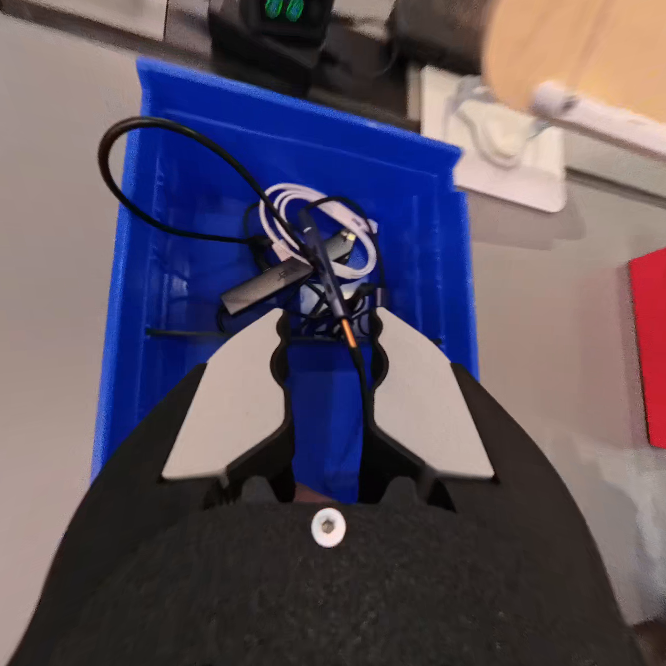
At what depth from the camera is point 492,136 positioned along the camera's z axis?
35.0cm

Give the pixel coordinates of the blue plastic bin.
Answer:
(225, 141)

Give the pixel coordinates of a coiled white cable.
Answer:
[324,234]

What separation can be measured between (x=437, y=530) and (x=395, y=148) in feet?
0.760

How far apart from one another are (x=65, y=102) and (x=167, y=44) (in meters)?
0.105

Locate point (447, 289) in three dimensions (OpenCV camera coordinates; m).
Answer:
(0.087, -0.033, 0.213)

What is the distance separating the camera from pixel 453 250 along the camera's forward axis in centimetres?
20.9

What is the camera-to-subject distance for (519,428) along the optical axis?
0.071 meters

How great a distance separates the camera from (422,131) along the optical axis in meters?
0.329

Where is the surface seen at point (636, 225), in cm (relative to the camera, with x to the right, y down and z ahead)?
(47.2, -16.8, 43.5)

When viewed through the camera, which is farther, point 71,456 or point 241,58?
point 241,58

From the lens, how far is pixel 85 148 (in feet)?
0.744

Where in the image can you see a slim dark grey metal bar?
(266, 284)

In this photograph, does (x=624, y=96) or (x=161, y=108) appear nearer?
(x=161, y=108)

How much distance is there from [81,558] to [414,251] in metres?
0.257

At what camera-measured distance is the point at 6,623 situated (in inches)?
7.19

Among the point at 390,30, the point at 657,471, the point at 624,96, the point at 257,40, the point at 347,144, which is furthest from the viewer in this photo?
the point at 657,471

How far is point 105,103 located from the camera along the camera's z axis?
235 millimetres

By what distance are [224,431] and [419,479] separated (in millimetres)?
48

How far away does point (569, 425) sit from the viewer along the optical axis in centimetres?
34.6
